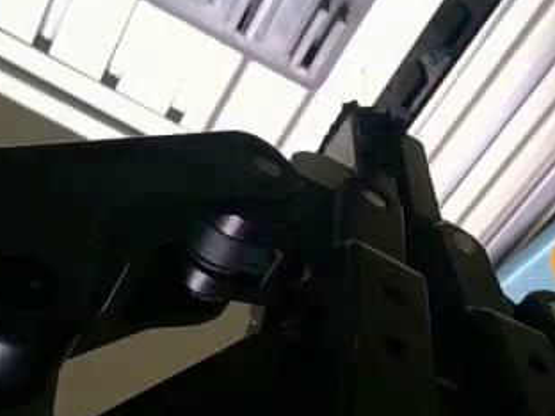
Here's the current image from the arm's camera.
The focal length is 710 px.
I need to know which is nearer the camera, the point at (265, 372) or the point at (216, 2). I'd say the point at (265, 372).
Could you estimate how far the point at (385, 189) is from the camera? The point at (385, 189) sits about 12.6 cm away.
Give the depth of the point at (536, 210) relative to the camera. Around 40.8 cm.
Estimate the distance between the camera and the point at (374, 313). It's roughly 8.6 cm from the lens.
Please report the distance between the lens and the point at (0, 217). I'd estimate 8.0 cm.
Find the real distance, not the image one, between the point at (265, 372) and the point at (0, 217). It's about 3.4 cm.
